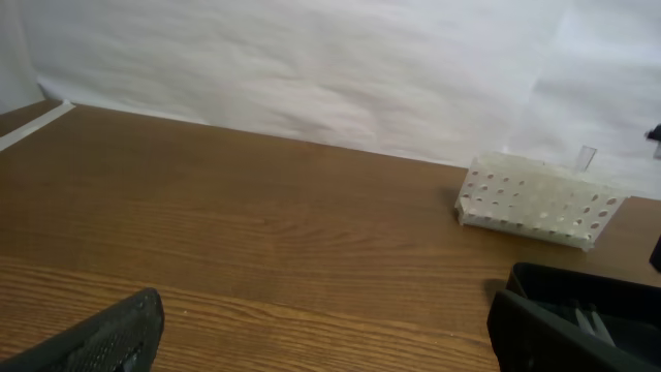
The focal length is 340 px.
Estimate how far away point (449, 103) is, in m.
0.58
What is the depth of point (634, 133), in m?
0.57
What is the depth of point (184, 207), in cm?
41.3
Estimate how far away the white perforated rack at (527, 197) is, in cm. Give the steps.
Physical size ≈ 19.6 cm
Edge pixels: (463, 184), (610, 216)
Size in pixels = √((610 − 463)² + (216 − 184)²) = 150 px
Depth = focal length × physical size / size in pixels = 340 × 19.6 / 150 = 44.4 cm
